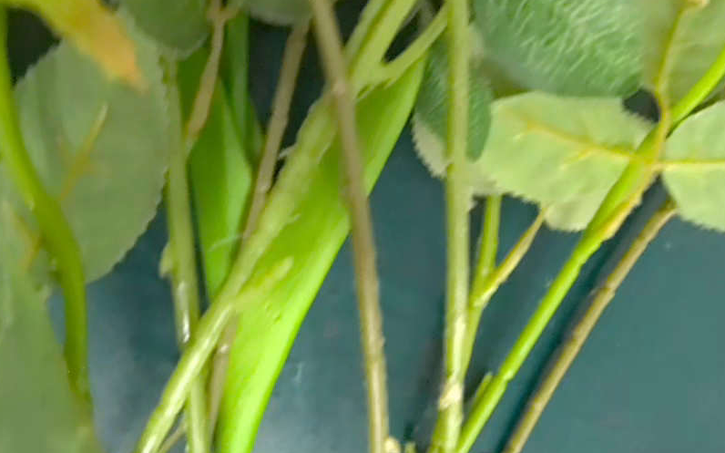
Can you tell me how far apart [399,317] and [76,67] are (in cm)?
9.9

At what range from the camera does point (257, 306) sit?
13.4 centimetres

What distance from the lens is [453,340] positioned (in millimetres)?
160

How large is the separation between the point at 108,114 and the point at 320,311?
73 millimetres

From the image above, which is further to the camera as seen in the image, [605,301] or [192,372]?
[605,301]

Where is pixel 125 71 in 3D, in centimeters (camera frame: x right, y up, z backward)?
(-4.1, 2.6, -10.6)

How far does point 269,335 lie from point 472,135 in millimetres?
61

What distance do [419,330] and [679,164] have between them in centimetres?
8.2

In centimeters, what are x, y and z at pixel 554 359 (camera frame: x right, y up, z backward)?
(5.7, -3.6, -18.4)

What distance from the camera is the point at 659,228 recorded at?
184 mm

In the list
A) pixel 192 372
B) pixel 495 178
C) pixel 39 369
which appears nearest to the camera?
pixel 39 369

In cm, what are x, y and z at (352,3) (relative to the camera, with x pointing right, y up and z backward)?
(-0.2, 4.6, -13.0)

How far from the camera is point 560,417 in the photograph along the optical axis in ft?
0.621

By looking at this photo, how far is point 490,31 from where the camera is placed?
0.419 feet

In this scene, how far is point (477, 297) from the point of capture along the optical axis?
0.168m

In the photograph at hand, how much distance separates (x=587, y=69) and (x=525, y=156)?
31 millimetres

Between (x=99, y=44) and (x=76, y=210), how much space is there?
0.103 ft

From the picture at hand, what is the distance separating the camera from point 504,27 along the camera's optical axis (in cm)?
12.7

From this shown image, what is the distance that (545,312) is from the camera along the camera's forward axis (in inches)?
6.87

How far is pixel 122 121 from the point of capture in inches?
4.61

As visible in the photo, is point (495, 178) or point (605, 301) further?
point (605, 301)

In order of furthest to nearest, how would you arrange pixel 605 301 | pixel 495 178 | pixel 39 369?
1. pixel 605 301
2. pixel 495 178
3. pixel 39 369

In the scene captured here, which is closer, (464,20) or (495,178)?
(464,20)
